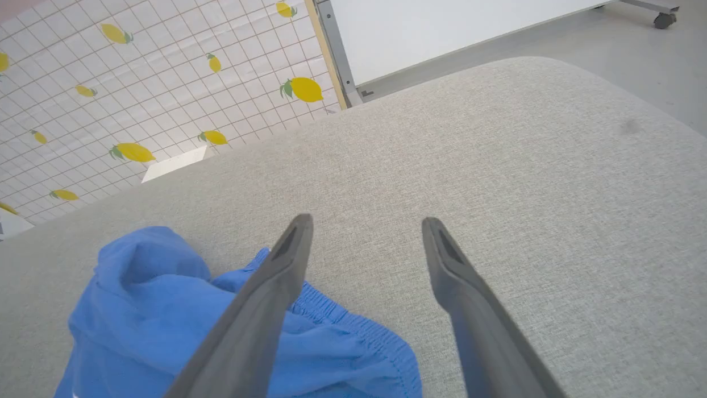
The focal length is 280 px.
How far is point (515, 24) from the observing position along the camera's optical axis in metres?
0.98

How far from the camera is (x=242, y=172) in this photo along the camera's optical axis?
35.9cm

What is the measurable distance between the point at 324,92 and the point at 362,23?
27.0 centimetres

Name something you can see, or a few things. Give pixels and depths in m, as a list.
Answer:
- garment (164, 323): 0.152 m

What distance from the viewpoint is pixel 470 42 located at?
3.286 ft

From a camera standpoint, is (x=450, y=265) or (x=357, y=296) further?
(x=357, y=296)

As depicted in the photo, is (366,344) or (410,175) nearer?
(366,344)

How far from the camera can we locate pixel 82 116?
785mm

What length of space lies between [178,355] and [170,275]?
0.05 metres

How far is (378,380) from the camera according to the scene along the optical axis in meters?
0.13

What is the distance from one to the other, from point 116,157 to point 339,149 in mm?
931

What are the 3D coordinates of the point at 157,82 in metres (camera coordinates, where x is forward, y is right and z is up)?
(0.762, -0.535, 0.319)

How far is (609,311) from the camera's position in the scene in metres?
0.17

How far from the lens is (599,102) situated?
0.952 feet

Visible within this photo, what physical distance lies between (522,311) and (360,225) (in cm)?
13.4

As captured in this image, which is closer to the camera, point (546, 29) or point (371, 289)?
point (371, 289)

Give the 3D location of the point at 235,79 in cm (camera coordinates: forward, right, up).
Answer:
(79.3, -33.1, 33.7)

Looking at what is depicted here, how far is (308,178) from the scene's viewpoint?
1.022ft
